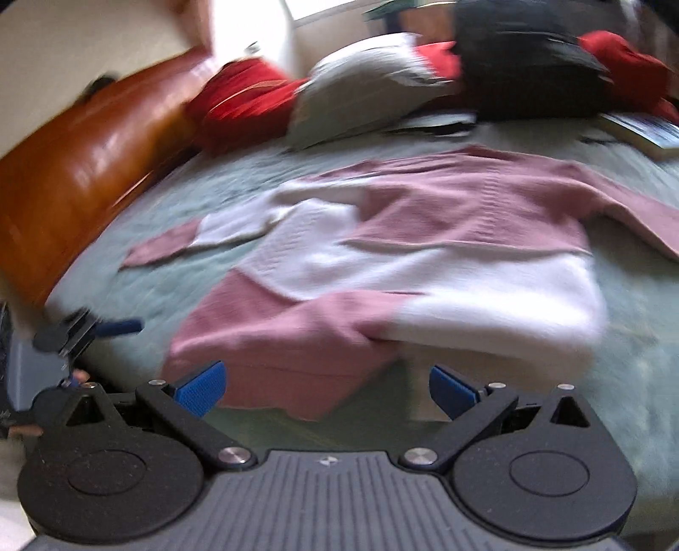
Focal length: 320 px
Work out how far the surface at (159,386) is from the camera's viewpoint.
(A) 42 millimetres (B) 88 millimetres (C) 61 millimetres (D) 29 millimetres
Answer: (B) 88 millimetres
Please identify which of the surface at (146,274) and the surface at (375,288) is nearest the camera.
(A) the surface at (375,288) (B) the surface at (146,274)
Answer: (A) the surface at (375,288)
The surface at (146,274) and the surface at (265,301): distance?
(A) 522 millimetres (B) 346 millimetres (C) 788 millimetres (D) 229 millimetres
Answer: (B) 346 millimetres
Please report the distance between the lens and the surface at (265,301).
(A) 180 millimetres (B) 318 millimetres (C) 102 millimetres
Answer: (B) 318 millimetres
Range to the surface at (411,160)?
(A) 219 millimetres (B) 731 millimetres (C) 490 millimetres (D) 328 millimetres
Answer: (C) 490 millimetres
